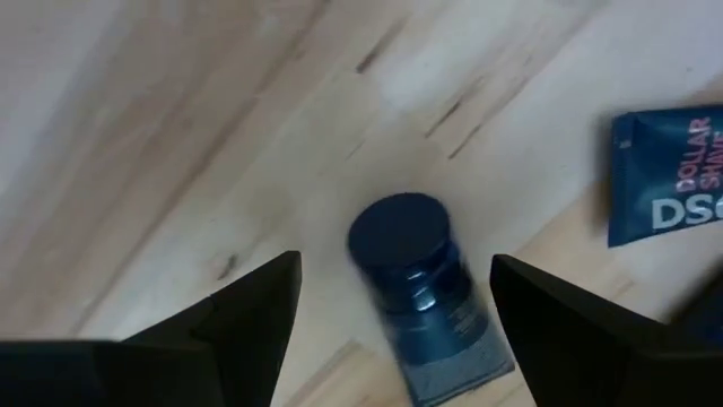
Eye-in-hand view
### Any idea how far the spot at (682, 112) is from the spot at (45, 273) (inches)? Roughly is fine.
Roughly 8 in in a straight line.

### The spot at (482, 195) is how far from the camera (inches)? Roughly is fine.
That's 5 in.

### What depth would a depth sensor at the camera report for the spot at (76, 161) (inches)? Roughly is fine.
4 in or so.

